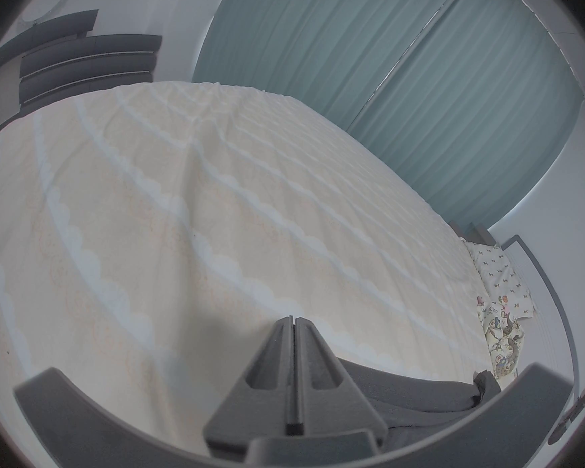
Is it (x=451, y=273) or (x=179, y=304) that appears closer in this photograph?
(x=179, y=304)

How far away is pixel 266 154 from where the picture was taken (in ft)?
0.842

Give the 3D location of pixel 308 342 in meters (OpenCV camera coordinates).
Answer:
(0.007, 0.049, 0.072)

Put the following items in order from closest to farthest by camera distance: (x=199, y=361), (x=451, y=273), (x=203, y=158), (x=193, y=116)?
(x=199, y=361) < (x=203, y=158) < (x=193, y=116) < (x=451, y=273)

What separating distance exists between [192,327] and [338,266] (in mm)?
146

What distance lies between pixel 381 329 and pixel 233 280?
15.6 centimetres

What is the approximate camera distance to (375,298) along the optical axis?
0.181 meters

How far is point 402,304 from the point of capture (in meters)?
0.197

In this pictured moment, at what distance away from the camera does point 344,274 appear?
18.0 centimetres

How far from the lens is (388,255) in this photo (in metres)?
0.252

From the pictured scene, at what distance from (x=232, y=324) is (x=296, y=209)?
143mm

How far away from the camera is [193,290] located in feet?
0.330

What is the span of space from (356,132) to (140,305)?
1.498 m

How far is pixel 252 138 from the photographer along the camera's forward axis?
0.900 ft

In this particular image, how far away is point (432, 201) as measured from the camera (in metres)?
1.258

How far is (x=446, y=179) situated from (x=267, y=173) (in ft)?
5.294

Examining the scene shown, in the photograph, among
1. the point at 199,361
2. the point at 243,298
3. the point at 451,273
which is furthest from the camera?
the point at 451,273

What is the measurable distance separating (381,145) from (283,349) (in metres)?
1.496

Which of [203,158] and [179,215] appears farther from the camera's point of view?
[203,158]

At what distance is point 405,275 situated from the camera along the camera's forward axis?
245 millimetres

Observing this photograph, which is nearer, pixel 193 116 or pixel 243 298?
pixel 243 298

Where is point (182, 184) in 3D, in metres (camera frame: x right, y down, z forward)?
(-0.101, -0.045, 0.140)

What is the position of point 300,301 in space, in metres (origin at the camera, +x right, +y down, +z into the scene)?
(0.006, 0.055, 0.137)
